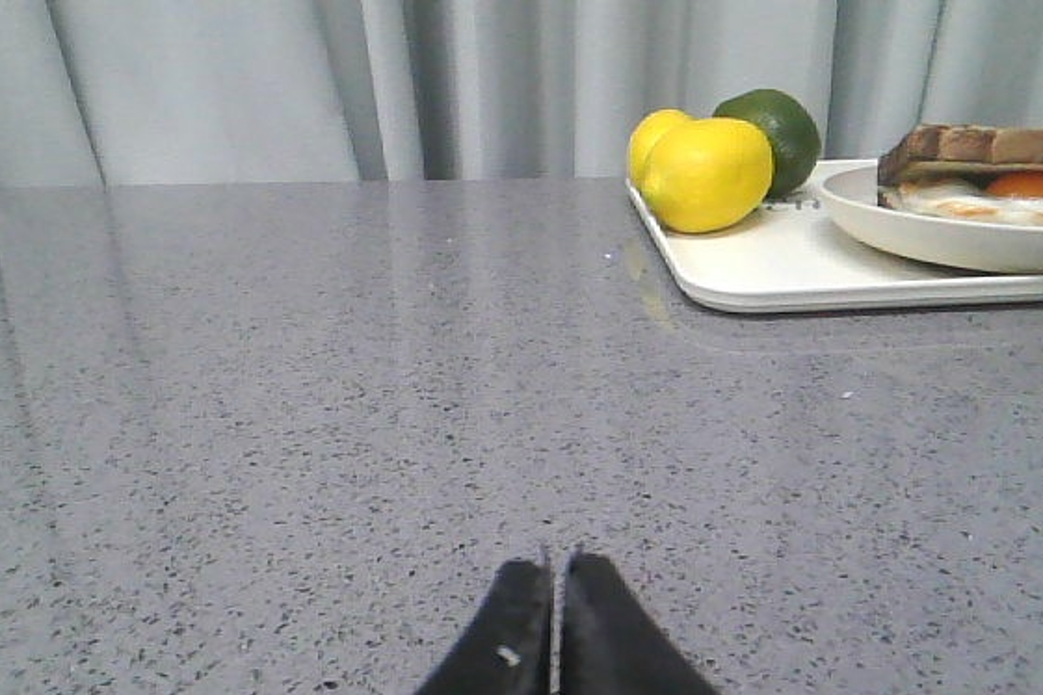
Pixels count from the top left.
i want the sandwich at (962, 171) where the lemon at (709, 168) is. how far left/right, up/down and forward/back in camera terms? 5 inches left, then 0 inches up, then 1 inch forward
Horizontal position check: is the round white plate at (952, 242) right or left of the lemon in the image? Right
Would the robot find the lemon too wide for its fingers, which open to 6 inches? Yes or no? No
